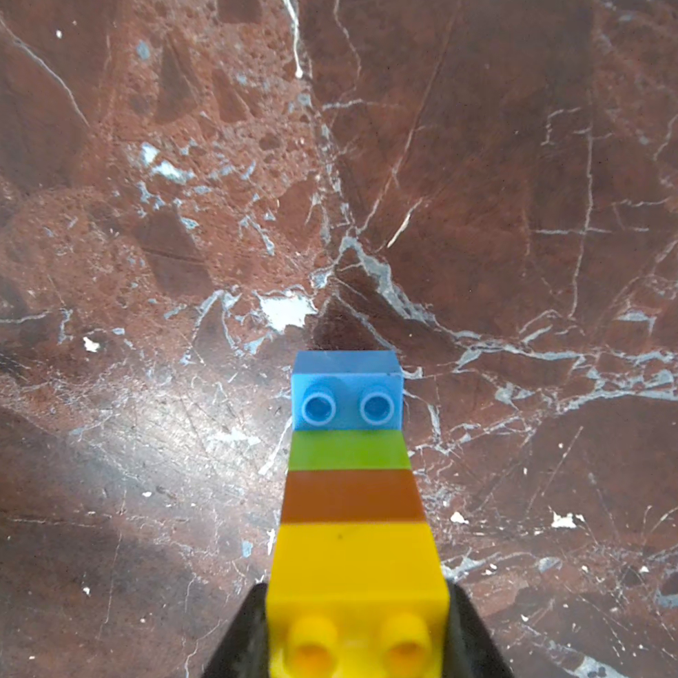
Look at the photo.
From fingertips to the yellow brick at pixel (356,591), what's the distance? 0.7 inches.
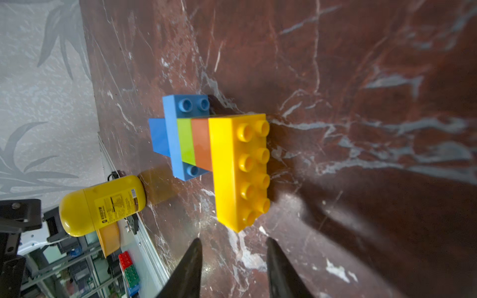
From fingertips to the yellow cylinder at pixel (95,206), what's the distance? 11.8 inches.
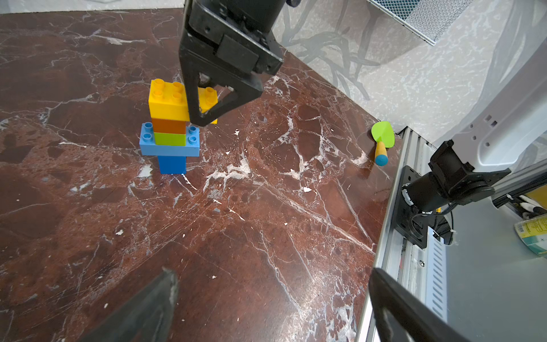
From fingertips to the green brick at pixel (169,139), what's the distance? 7.4 inches.
